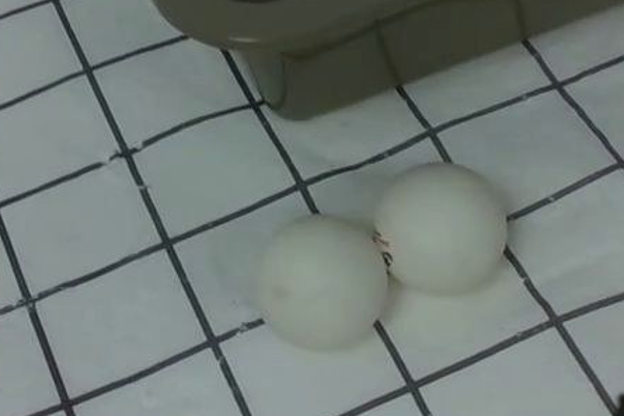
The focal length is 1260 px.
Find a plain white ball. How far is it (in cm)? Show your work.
Pixel: (439, 213)
Edge pixels: (375, 229), (508, 229)
Size in pixels = 508 - 375 = 133 px
Real size ≈ 3.9 cm
Depth = focal length * real size / size in pixels = 1260 * 3.9 / 133 = 36.9 cm
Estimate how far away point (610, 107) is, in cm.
42.5
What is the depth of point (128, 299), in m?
0.398
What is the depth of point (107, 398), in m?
0.380
